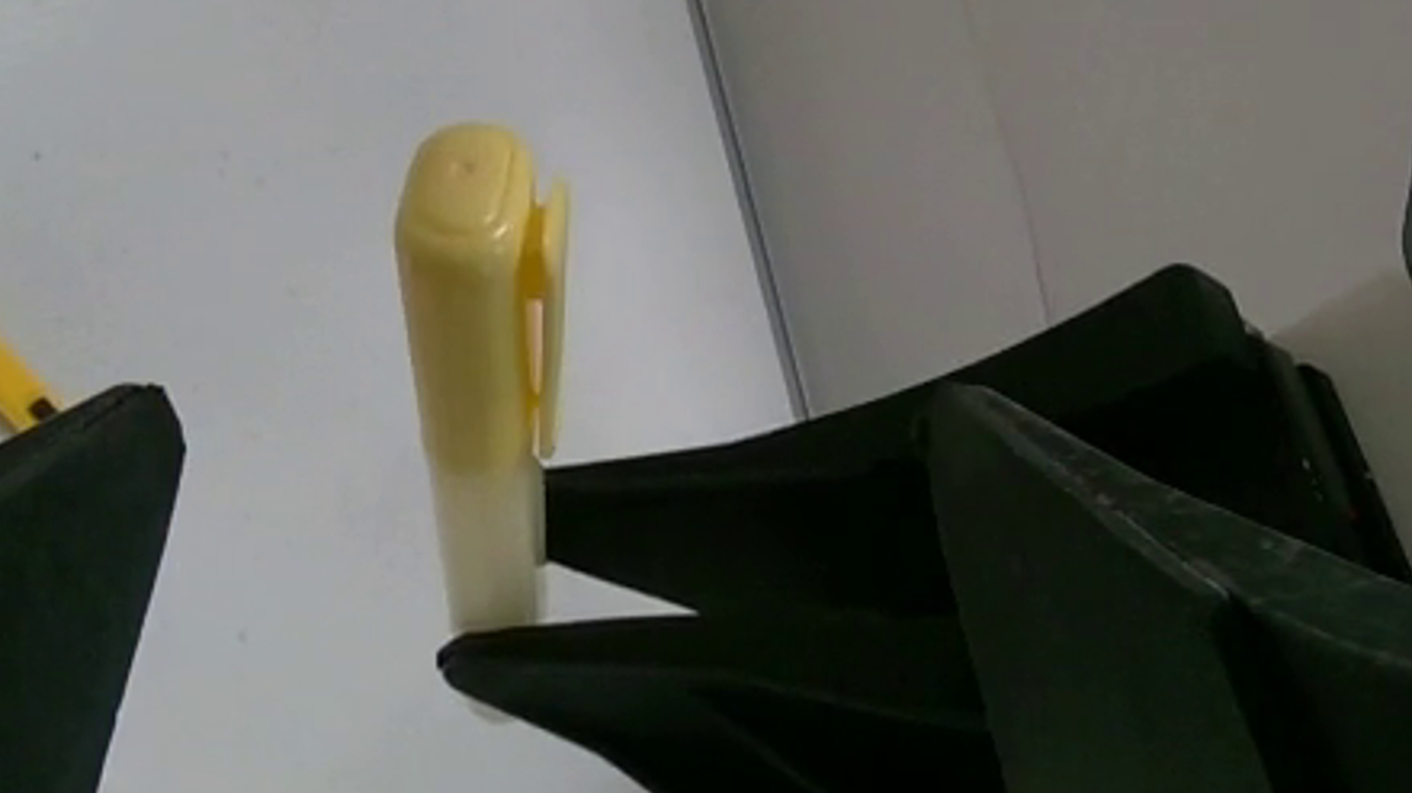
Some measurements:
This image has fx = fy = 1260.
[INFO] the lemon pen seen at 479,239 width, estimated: 1.8 cm.
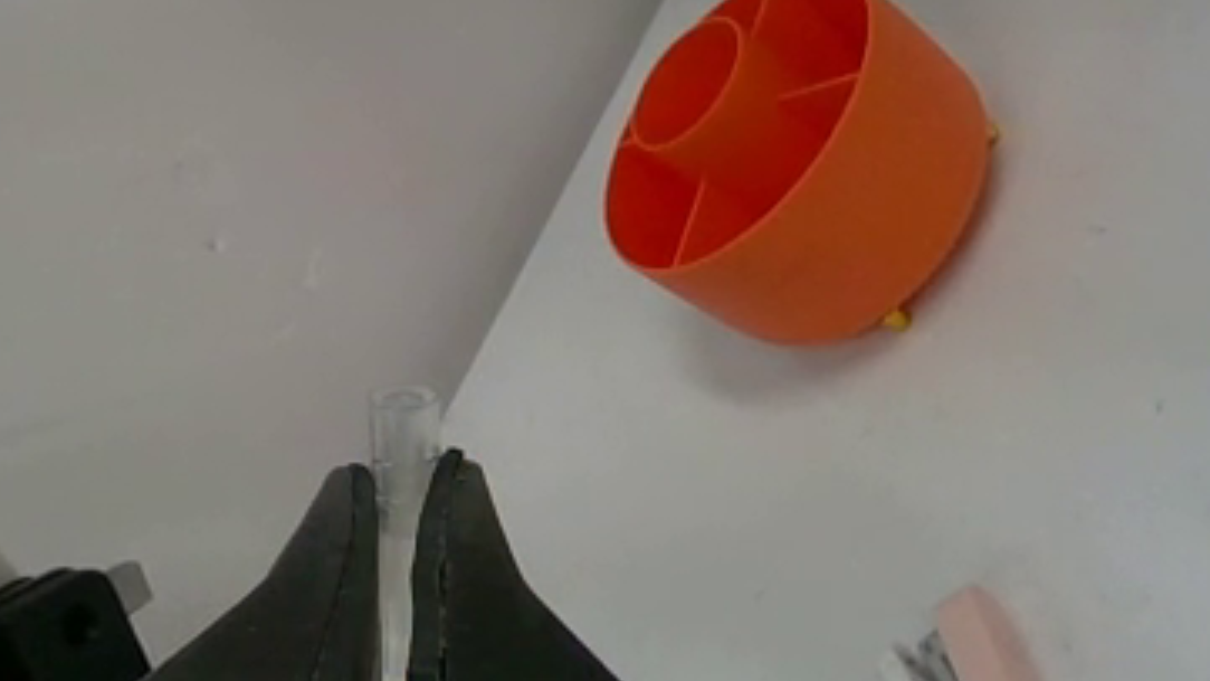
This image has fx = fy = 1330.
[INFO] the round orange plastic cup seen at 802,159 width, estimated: 14.3 cm.
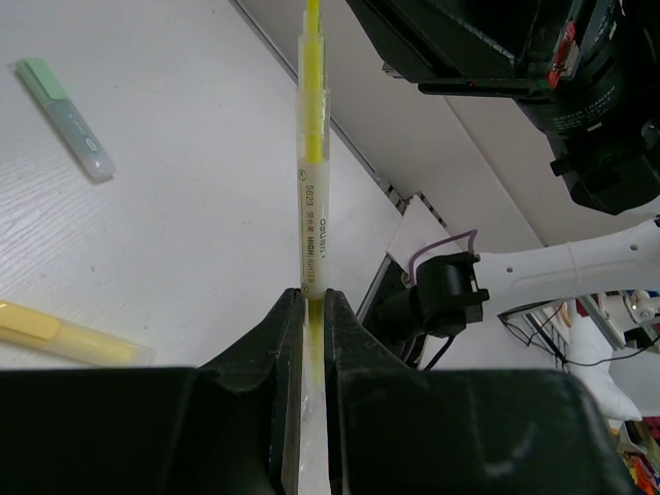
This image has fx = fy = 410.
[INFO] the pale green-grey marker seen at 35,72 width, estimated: 2.3 cm.
